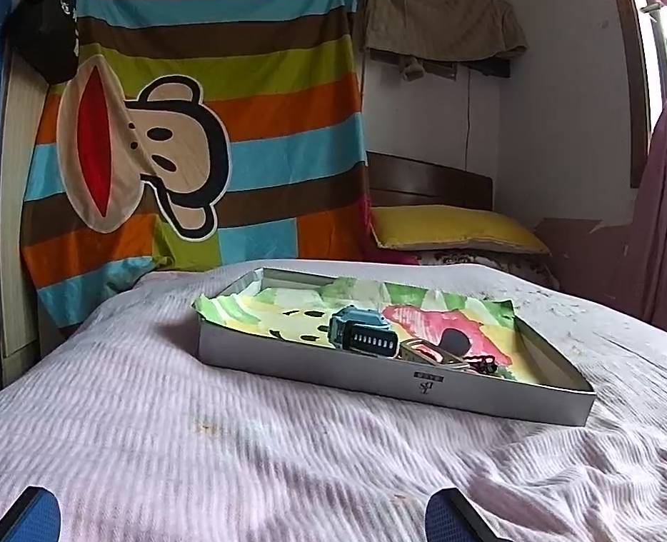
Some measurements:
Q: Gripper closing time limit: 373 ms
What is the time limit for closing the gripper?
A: The gripper closing time limit is 373 ms.
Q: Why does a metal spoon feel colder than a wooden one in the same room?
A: Metal conducts heat away from your hand faster than wood does.
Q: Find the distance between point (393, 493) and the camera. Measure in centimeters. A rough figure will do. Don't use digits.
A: twenty centimetres
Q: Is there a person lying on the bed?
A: No, nobody is on the bed.
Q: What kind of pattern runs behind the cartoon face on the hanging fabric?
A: It has broad horizontal stripes in several colours.
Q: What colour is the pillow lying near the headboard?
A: Yellow
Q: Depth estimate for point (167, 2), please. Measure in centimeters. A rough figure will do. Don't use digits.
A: one hundred fifty-three centimetres
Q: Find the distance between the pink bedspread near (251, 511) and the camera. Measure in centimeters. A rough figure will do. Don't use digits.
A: sixteen centimetres
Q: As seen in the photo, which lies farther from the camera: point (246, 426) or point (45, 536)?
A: point (246, 426)
